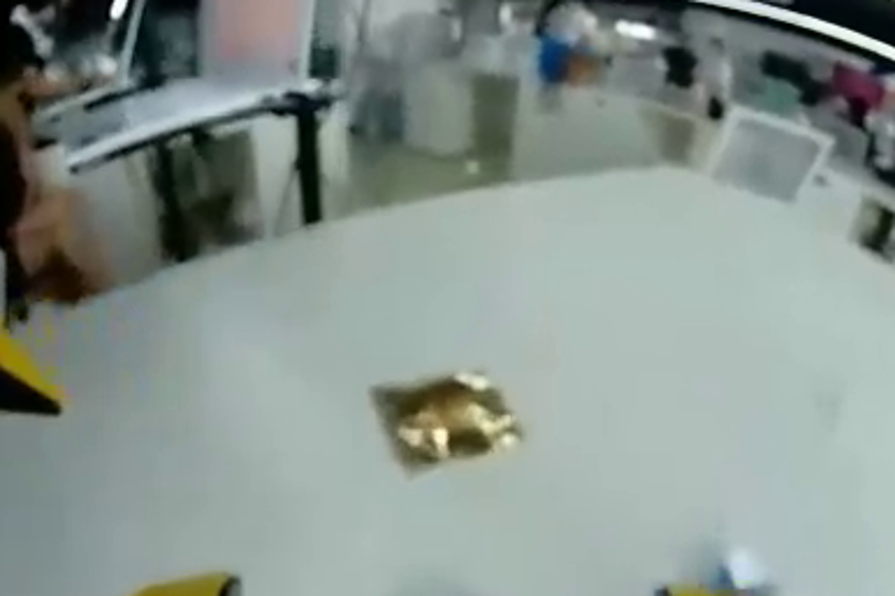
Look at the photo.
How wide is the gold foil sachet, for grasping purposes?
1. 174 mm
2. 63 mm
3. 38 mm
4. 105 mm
2. 63 mm
